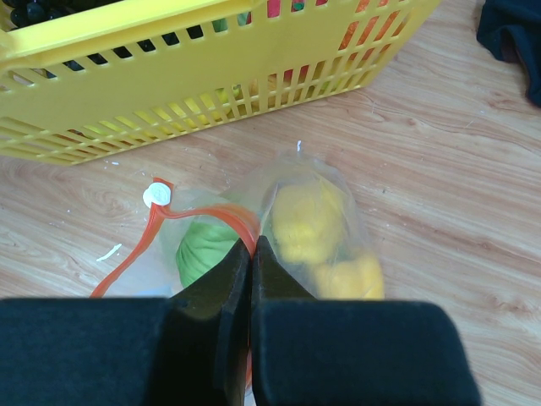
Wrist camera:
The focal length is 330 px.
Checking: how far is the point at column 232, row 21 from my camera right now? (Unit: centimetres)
19.4 cm
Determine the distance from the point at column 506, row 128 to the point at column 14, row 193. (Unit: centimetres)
59.0 cm
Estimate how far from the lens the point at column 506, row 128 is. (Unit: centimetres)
37.6 cm
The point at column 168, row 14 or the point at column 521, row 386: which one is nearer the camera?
The point at column 168, row 14
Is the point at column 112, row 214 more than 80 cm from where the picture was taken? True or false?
False
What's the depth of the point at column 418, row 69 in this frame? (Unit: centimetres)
39.2 cm
